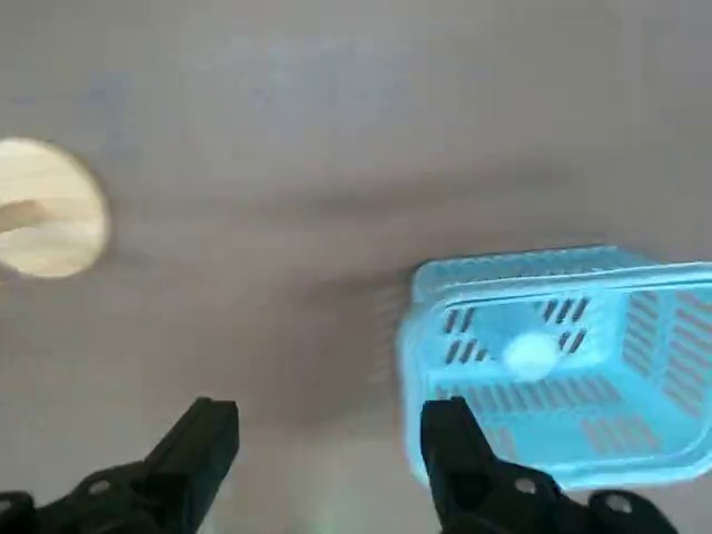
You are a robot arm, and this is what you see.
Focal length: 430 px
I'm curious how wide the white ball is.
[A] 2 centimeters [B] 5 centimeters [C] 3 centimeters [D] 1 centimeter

[B]

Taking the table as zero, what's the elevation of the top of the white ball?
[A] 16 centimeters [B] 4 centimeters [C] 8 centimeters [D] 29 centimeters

[C]

